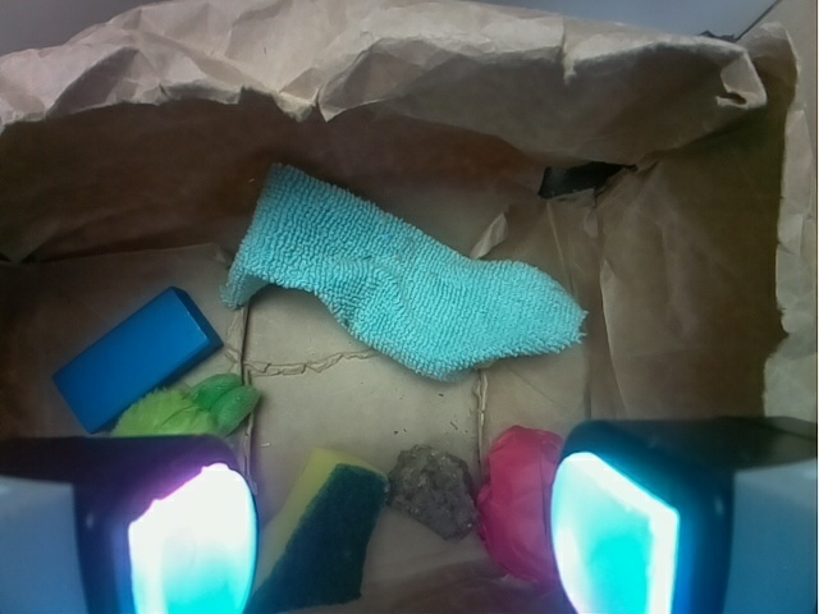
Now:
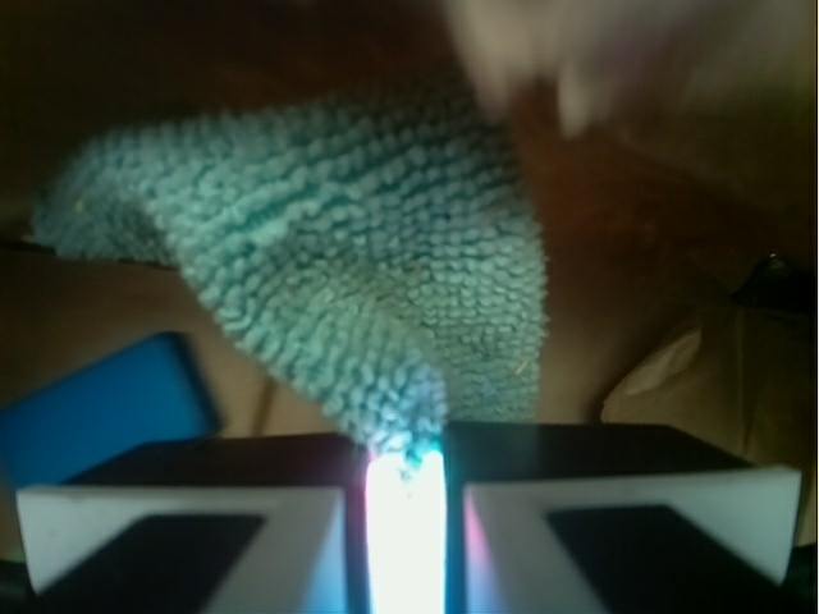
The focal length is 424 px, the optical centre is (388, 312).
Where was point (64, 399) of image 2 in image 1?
[140, 329]
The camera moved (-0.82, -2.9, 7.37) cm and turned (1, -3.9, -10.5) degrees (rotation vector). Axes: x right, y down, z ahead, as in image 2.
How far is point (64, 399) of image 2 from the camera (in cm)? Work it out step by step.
Same point in image 1: (140, 329)
Lens distortion: too large to triangulate
Depth by eye ≈ 9.9 cm
